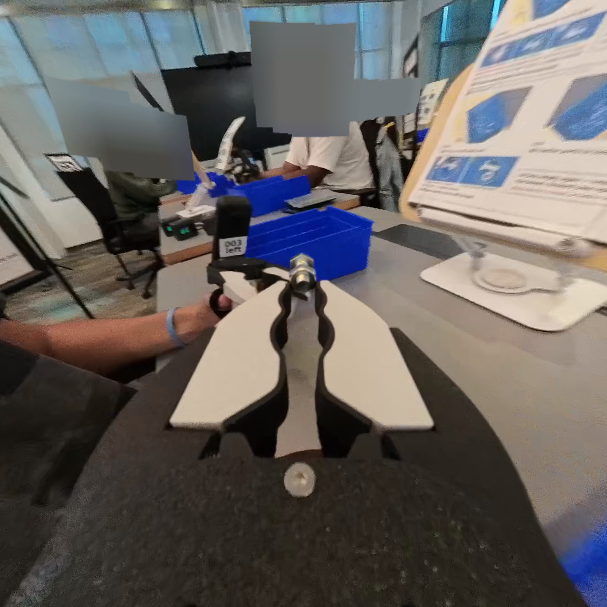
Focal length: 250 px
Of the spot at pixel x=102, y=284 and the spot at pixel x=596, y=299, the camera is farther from the spot at pixel x=102, y=284.
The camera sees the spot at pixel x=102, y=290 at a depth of 261.4 centimeters.
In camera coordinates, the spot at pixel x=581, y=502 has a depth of 19.7 centimeters.
